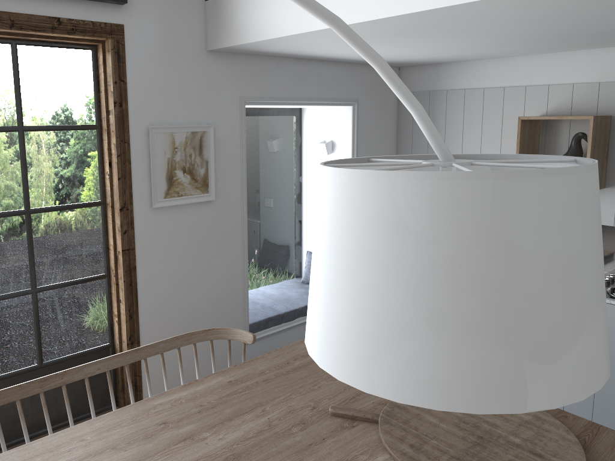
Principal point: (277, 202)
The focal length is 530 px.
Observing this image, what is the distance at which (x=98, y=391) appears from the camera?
3169 millimetres

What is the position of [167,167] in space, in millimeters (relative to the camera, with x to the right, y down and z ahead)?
(-640, -201, 3111)

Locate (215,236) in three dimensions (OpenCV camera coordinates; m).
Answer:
(-0.40, 0.22, 3.41)

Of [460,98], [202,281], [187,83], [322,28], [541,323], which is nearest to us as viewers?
[541,323]

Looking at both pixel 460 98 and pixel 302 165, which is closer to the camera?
pixel 460 98

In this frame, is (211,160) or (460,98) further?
(460,98)

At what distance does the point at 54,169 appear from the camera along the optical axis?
2.86m

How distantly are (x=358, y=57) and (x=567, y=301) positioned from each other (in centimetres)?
322

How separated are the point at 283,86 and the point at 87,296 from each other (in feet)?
6.06

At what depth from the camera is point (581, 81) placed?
3398 millimetres

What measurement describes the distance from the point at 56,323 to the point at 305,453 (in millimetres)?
1896

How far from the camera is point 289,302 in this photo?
4.11m

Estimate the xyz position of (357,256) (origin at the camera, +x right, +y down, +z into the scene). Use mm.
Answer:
(106, 72, 700)

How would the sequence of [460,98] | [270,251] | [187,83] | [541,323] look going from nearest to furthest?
[541,323] → [187,83] → [460,98] → [270,251]

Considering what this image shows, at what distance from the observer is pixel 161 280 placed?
3.20 metres

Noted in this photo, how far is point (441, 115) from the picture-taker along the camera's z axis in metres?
4.17

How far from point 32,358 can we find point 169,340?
109cm

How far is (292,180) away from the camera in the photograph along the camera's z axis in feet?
15.1

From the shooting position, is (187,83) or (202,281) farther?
(202,281)

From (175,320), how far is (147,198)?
794 millimetres

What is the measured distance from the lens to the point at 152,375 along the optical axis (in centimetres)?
323

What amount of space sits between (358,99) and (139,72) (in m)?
1.84

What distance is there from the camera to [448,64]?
13.4 ft
